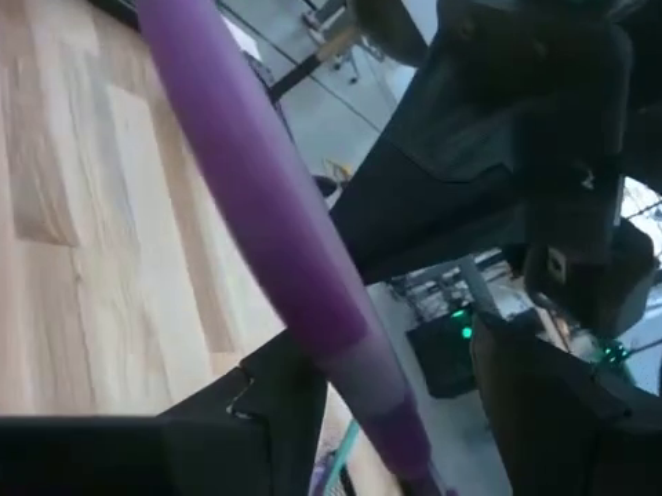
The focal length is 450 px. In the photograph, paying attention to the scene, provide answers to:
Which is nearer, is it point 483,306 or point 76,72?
point 76,72

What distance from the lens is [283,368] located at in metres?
0.074

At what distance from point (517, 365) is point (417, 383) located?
9.541 feet

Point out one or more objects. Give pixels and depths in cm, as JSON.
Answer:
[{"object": "purple scissor handle", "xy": [271, 193], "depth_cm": 6.1}]

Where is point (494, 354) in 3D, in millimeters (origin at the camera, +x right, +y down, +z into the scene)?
(34, 22, 89)

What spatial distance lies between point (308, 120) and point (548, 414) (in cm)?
331.7

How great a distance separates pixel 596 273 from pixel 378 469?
16.02 inches

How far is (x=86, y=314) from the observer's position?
12.04 inches

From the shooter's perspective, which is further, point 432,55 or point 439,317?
point 439,317

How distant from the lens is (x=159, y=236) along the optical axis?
0.391 m

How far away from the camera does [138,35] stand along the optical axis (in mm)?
513

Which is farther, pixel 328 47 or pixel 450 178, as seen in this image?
pixel 328 47

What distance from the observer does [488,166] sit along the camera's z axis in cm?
10.8

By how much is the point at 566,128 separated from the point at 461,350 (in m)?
2.941

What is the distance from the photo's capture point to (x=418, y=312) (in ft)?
10.909

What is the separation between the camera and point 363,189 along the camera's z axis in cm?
11.3

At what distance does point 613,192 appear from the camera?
0.114 meters

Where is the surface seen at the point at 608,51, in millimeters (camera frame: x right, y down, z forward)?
(54, -38, 83)
